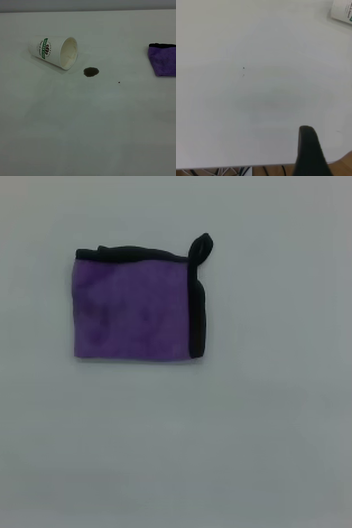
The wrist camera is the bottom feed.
Q: Tell me the width of the rag seen at (136, 307) in the real world. Roughly is fine. Say it as you would aloud.
A: twelve centimetres
Q: I want to know how far the rag seen at (136, 307) is from the camera. Roughly is fine. Say it as you would aloud.
A: sixty centimetres
